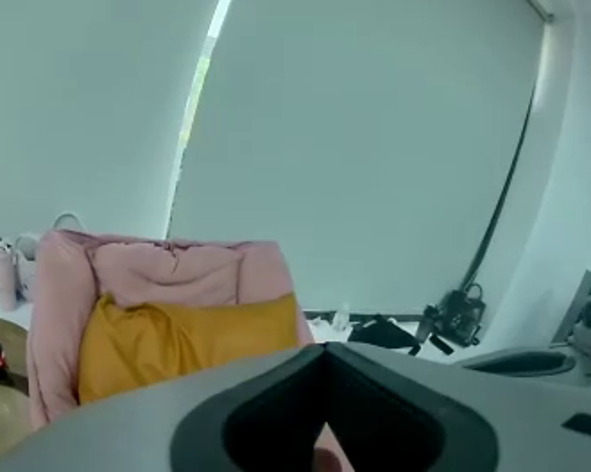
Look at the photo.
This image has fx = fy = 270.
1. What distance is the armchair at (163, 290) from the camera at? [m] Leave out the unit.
0.611
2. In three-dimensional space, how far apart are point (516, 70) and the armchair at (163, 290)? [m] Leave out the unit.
1.997
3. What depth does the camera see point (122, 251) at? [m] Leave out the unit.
0.578
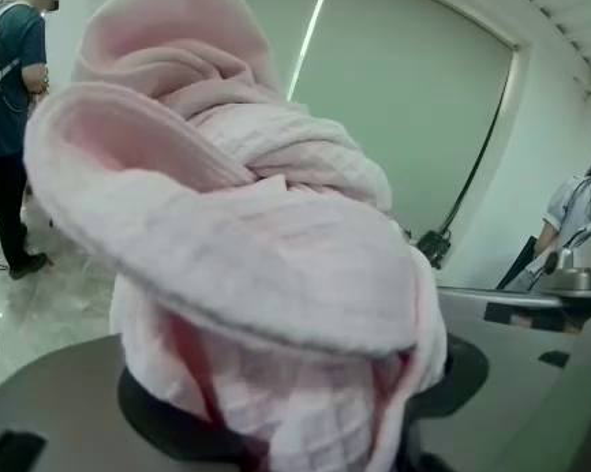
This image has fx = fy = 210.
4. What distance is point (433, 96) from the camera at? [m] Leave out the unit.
1.238
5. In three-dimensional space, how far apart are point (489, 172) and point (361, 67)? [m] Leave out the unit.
1.393
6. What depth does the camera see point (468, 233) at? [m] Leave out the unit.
1.466
